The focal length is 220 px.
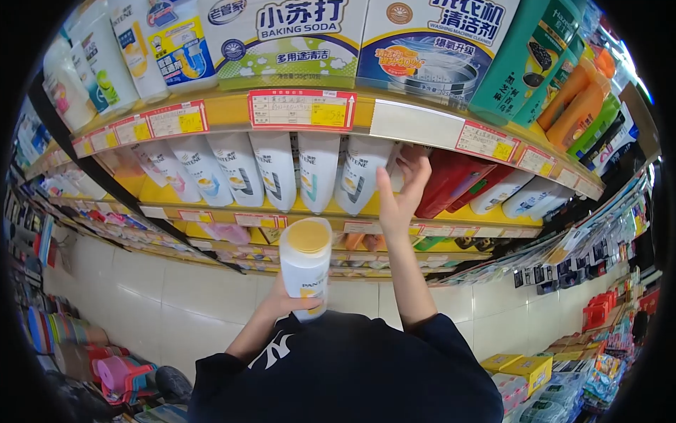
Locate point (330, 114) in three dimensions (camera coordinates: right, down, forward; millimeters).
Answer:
(-7, -87, 180)

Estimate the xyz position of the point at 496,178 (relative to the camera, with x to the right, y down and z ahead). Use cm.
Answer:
(27.5, -5.8, 30.1)

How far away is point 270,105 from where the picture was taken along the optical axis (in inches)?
6.72

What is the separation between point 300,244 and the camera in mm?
222

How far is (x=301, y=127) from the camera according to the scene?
0.624 feet

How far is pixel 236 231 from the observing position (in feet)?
1.789

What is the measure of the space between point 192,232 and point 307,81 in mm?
713

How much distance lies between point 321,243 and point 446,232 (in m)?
0.348

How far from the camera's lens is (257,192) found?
37.5 centimetres

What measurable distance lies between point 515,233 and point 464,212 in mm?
236

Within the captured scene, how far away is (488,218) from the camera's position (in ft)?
1.393

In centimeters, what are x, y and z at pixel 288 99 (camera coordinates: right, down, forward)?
(-4.2, -9.7, 16.8)

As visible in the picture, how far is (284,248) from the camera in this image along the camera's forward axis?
22.0 cm

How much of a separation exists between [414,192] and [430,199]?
5.05 inches

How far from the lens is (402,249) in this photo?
0.301 meters

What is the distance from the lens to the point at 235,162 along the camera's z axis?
0.943ft
